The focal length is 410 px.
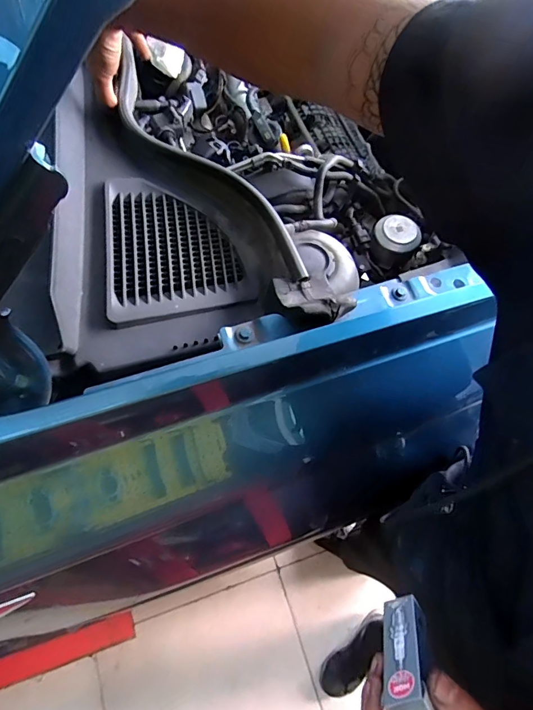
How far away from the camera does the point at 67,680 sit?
1221 mm

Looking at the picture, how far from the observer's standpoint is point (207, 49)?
0.39m

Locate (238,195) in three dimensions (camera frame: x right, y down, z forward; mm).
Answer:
(-34, -192, 500)

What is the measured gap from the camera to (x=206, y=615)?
4.244 ft

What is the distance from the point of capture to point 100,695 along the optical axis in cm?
121.2

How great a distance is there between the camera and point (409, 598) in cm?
31.5

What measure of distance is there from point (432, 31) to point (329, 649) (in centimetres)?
150.9

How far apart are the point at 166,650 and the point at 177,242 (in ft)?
4.33

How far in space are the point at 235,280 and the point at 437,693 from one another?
39.6 centimetres

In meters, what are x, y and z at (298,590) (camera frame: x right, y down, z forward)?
(0.101, 0.751, 1.321)

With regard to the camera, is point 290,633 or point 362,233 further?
point 290,633

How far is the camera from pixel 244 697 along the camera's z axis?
4.087ft

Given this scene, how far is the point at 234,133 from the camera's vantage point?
872 millimetres

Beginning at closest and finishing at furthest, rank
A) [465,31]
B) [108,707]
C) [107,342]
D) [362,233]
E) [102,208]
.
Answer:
1. [465,31]
2. [107,342]
3. [102,208]
4. [362,233]
5. [108,707]

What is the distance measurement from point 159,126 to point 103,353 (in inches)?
22.92

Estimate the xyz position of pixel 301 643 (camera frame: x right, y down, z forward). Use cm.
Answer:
(10.7, 89.2, 128.1)

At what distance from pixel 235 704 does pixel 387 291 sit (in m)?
1.38

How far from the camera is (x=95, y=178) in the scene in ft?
1.59

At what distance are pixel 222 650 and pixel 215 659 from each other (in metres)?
0.03

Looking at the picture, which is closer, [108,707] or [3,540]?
[3,540]

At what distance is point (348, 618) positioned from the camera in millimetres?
1295

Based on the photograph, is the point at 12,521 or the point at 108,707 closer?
the point at 12,521

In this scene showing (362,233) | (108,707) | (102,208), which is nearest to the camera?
(102,208)
